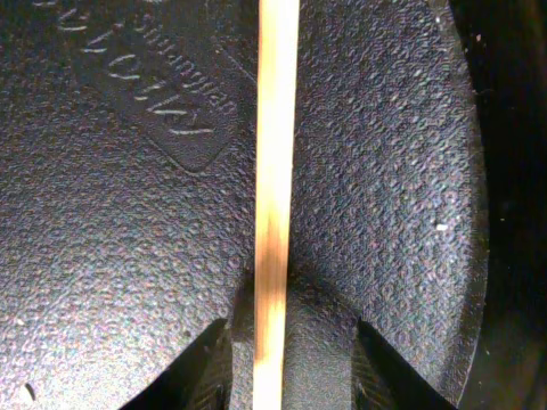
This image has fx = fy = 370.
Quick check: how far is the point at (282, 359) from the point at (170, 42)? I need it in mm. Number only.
85

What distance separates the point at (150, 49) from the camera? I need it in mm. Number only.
84

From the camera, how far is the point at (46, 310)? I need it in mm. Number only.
108

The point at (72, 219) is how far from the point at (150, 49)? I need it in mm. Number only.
49

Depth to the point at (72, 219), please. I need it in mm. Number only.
98

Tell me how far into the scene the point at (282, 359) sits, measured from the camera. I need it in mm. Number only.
102

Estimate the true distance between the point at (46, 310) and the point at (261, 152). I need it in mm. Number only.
79

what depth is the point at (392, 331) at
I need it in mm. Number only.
97

